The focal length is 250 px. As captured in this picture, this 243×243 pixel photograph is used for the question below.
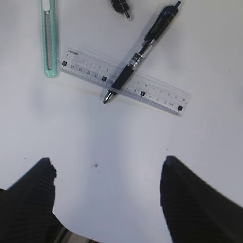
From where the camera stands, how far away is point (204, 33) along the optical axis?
0.297 m

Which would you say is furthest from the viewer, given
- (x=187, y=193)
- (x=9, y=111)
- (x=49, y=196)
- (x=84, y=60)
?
(x=9, y=111)

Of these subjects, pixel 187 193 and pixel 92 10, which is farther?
pixel 92 10

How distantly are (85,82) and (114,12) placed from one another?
91mm

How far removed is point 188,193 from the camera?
8.7 cm

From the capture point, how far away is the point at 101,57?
0.303 m

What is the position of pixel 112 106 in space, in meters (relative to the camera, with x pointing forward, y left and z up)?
(0.312, 0.011, 0.019)

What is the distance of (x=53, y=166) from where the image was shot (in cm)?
32.5

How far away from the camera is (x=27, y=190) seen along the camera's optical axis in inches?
3.36

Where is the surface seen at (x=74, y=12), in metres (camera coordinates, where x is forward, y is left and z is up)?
(0.297, 0.058, 0.132)

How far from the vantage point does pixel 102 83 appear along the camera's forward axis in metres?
0.296

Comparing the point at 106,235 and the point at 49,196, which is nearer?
the point at 49,196

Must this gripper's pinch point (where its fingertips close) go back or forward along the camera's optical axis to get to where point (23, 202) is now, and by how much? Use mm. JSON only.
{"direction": "back", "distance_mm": 42}

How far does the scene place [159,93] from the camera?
0.305 metres

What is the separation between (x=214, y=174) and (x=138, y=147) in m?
0.099

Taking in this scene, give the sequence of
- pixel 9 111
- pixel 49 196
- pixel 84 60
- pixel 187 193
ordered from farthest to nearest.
pixel 9 111, pixel 84 60, pixel 49 196, pixel 187 193

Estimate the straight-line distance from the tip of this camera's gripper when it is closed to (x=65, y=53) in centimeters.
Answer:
19.9

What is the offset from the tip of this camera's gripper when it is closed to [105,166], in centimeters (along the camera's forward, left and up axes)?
(20.1, 1.3, -3.8)

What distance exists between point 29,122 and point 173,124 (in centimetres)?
18.4

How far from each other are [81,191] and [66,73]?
15.5cm

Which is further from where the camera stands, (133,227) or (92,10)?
(133,227)

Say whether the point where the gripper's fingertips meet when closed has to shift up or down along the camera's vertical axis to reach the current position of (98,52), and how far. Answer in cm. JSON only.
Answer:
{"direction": "up", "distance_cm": 10.6}

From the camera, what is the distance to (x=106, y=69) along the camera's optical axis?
0.293 meters

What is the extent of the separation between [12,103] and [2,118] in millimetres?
24

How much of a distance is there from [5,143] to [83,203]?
12.9cm

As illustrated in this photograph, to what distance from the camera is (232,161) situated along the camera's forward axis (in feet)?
1.041

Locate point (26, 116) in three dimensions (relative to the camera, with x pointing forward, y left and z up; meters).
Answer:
(0.317, 0.123, 0.006)
